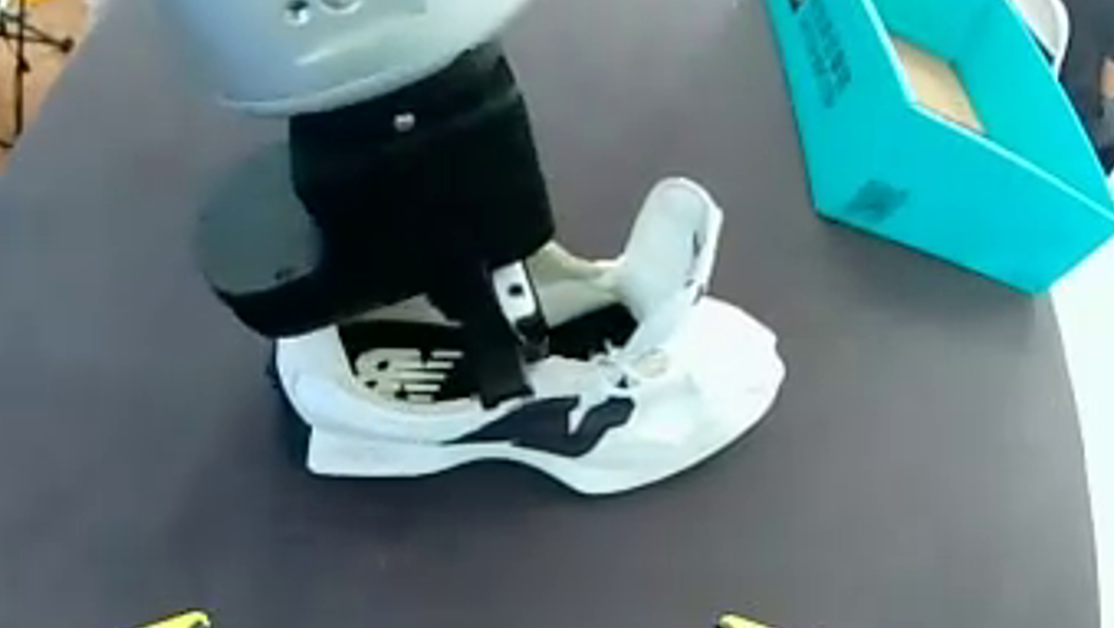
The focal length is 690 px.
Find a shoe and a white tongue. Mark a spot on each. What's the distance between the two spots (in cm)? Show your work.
Shoe: at (655, 376), depth ≈ 34.2 cm
White tongue: at (662, 277), depth ≈ 31.2 cm
Offset across the image ≈ 4.6 cm
Depth offset = 34.2 - 31.2 = 3.0 cm
Distance = sqrt(offset across the image^2 + depth offset^2) = sqrt(4.6^2 + 3.0^2) = 5.5 cm
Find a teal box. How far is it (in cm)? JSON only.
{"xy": [1003, 202], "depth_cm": 43.0}
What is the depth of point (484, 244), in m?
0.20
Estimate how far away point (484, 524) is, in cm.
37.7
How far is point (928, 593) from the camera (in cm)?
39.1
